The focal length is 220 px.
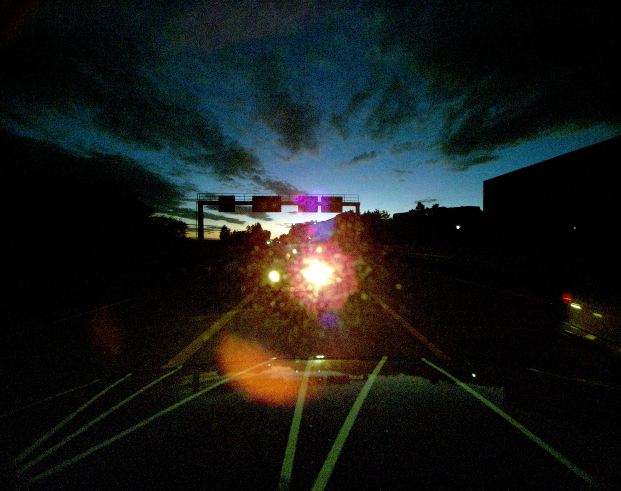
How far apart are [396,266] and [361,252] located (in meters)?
12.5

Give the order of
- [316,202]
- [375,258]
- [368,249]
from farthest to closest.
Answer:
[316,202], [368,249], [375,258]

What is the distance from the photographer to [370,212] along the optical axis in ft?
206

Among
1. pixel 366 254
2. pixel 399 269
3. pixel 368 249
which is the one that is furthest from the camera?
pixel 366 254

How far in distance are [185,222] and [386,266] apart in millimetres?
26182

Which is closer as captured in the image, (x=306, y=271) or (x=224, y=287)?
(x=306, y=271)

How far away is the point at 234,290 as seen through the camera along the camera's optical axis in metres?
7.91

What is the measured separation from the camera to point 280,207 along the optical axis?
3041 centimetres

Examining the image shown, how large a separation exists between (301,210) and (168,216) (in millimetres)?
16504

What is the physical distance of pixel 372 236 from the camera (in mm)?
57829

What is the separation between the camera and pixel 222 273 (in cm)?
1277

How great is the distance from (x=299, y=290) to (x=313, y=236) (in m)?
15.4

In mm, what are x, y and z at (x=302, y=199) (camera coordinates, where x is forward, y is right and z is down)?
(30548, -1244, -6801)

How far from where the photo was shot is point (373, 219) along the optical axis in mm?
58031

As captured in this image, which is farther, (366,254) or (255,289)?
(366,254)

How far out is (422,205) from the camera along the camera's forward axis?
2406 inches

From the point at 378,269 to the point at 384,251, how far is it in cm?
550

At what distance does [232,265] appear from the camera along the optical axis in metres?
18.2

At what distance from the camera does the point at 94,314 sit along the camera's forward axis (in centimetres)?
565

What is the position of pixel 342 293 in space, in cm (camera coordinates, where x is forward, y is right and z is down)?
(711, 99, 147)

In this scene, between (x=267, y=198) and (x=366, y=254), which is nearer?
(x=366, y=254)

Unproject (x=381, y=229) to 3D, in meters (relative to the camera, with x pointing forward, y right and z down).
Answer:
(57.89, 18.40, -4.86)

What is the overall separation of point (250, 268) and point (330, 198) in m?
18.1
